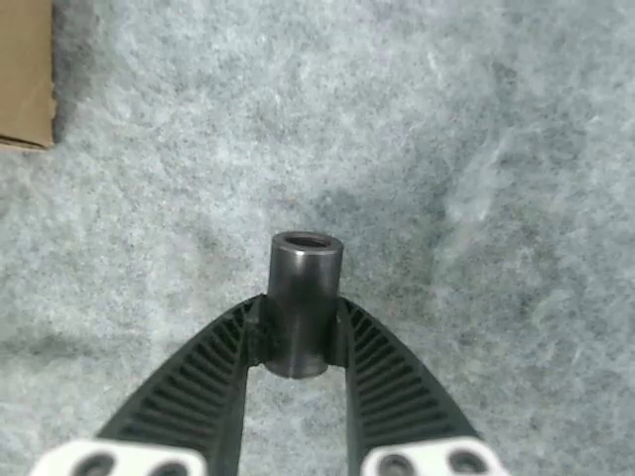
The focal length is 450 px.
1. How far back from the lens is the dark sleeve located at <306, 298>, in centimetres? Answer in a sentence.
The distance from the camera to the dark sleeve located at <306, 298> is 11.2 centimetres.
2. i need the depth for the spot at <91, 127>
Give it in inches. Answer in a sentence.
The estimated depth of the spot at <91, 127> from the camera is 5.6 inches.
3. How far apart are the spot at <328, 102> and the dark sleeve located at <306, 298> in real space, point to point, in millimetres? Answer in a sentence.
distance from the spot at <328, 102> to the dark sleeve located at <306, 298> is roughly 63 millimetres
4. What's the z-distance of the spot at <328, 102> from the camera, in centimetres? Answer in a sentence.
The spot at <328, 102> is at a depth of 13.7 centimetres.
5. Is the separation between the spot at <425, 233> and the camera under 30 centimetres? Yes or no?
yes
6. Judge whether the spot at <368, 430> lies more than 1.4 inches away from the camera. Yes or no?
yes
